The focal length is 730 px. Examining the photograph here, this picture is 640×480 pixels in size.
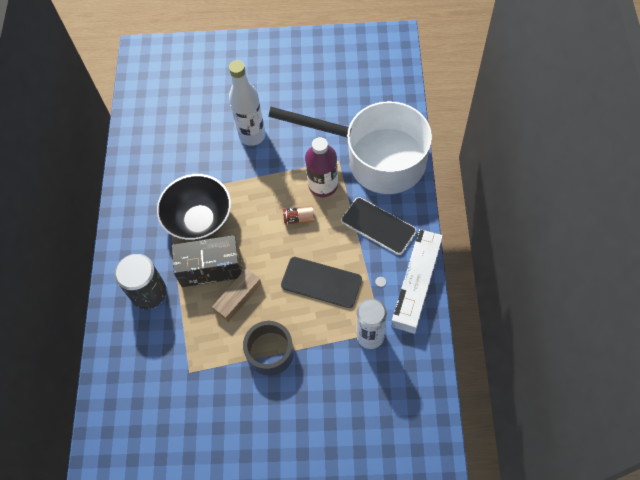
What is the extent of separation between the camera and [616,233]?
1.014 metres

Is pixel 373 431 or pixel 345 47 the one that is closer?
pixel 373 431

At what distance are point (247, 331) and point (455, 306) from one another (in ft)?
2.953

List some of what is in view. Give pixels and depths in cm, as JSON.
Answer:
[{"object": "bottle", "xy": [321, 168], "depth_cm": 143.4}, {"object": "block", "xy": [237, 295], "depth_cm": 141.2}]

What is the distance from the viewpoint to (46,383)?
1541 millimetres

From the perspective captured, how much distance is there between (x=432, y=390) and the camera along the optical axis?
1.345 metres

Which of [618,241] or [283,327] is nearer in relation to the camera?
[618,241]

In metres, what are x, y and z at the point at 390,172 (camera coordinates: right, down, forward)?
(0.140, -0.134, 1.448)

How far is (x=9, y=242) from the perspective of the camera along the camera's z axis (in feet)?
4.589

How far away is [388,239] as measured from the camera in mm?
1474

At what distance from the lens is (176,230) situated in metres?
1.495

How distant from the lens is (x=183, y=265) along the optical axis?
4.588ft

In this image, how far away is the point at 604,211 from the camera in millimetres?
1057

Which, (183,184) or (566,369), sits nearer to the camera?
(566,369)

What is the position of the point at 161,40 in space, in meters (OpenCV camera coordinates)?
(-0.379, -0.478, 1.743)

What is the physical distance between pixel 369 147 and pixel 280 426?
62.2 cm

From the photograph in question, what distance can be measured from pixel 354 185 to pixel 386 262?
0.190 meters

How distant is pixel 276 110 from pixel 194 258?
13.67 inches
